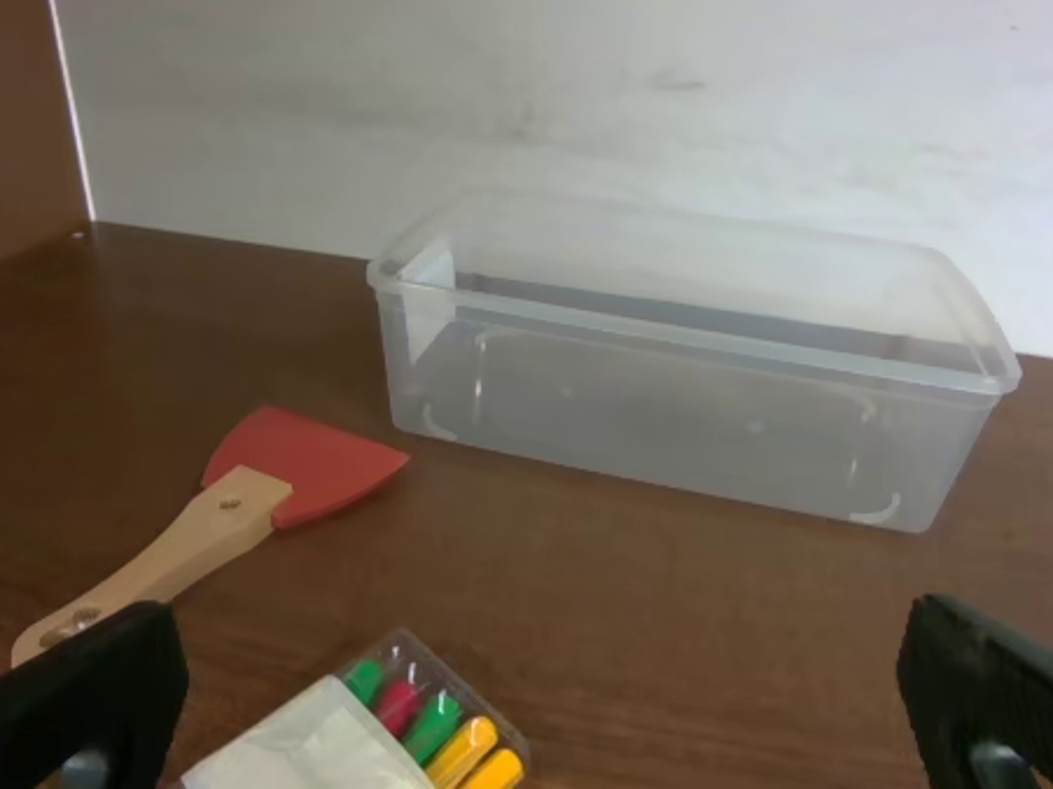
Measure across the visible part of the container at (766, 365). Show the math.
Real size ≈ 28.9 cm
Edges: (376, 292), (995, 403)
Size in the image = sqrt((995 - 376)^2 + (403 - 292)^2) = 629 px
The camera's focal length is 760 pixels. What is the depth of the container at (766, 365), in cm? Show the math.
Depth = focal length * real size / size in the image = 760 * 28.9 / 629 = 34.9 cm
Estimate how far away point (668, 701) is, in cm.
29.2
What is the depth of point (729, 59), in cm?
54.2
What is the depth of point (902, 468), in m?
0.361
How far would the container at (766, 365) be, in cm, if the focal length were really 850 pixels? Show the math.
Depth = focal length * real size / size in the image = 850 * 28.9 / 629 = 39.1 cm
